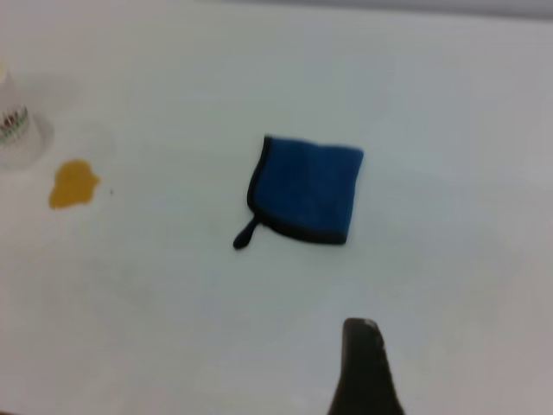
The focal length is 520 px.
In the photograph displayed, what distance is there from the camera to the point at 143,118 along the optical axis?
0.642 m

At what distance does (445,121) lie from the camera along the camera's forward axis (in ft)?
1.980

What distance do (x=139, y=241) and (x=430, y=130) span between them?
1.134 feet

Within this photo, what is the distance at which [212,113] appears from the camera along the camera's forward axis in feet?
2.095

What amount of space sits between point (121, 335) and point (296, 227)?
201mm

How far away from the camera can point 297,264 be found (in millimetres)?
527

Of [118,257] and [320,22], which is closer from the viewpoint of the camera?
[118,257]

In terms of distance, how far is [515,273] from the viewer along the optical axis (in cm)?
50.5

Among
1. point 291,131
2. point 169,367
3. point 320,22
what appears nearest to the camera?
point 169,367

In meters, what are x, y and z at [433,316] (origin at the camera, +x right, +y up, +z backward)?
(0.149, -0.097, -0.489)

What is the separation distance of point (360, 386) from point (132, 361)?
0.436m

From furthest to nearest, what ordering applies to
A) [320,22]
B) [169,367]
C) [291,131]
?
[320,22]
[291,131]
[169,367]

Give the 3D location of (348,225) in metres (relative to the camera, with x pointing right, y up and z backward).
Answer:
(0.079, -0.014, -0.541)

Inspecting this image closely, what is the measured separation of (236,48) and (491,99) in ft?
1.053

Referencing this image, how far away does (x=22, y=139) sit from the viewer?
1.949ft

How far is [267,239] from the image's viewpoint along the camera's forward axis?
1.784 ft

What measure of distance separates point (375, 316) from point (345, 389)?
41.4cm

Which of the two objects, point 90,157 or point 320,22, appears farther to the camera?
point 320,22

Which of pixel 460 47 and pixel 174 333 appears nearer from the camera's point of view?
pixel 174 333

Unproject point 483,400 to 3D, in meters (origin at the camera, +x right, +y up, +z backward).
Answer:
(0.179, -0.160, -0.450)

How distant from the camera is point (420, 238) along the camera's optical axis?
1.742 feet

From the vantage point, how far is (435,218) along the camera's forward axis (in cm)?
54.1

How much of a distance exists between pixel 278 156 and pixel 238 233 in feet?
0.330
